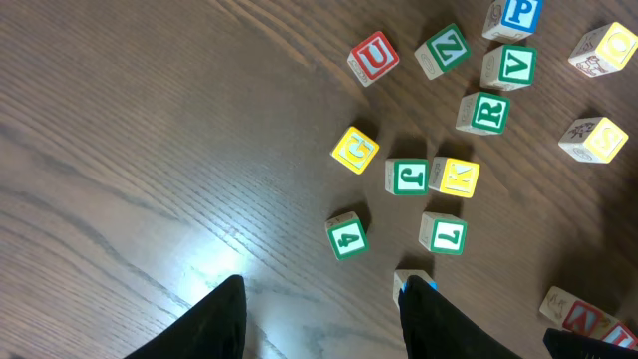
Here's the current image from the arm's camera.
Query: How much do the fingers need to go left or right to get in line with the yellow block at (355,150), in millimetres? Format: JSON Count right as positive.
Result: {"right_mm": 28}
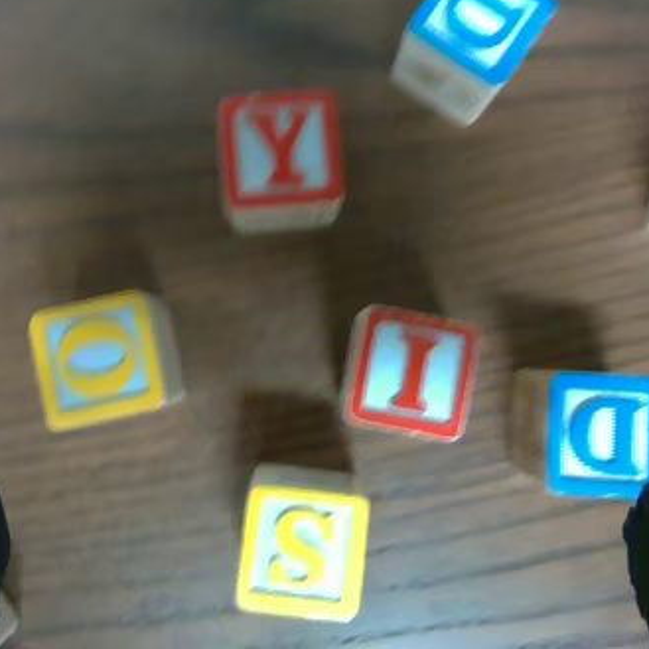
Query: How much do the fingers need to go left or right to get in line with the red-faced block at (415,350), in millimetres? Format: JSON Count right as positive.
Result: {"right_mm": 26}
